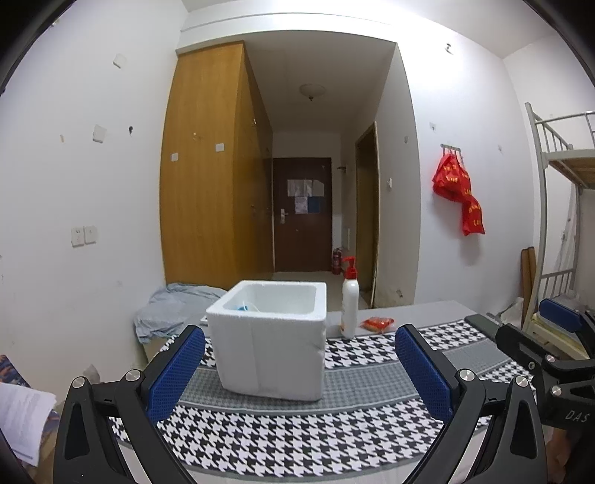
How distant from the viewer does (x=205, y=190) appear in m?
1.443

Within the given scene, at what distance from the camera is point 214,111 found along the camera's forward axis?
4.355ft

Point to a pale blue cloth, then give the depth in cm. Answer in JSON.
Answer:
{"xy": [167, 309], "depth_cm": 122.7}

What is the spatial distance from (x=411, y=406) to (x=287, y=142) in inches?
165.97

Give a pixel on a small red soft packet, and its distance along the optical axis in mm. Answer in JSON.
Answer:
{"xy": [378, 323], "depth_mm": 565}

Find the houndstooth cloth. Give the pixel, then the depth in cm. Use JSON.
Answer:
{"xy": [283, 432], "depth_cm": 26.7}

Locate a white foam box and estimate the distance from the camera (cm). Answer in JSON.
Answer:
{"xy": [269, 341], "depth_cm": 31.4}

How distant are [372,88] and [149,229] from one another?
2.560m

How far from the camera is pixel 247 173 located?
6.241ft

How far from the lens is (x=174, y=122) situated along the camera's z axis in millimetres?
1327

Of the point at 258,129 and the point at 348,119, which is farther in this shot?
the point at 348,119

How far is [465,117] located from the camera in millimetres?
1230

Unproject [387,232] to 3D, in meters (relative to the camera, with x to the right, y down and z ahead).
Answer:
(0.821, -0.253, 2.020)

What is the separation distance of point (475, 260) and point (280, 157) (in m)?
3.471

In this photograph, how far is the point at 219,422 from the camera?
275 millimetres

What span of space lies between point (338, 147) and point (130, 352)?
4.164m

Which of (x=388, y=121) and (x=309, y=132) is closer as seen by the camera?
(x=388, y=121)

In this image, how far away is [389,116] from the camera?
5.446ft

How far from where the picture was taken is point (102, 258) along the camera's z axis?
0.873m

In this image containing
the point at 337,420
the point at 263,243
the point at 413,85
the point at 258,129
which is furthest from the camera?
the point at 263,243

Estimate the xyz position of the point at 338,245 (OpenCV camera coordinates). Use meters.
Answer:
(0.719, -0.248, 4.114)
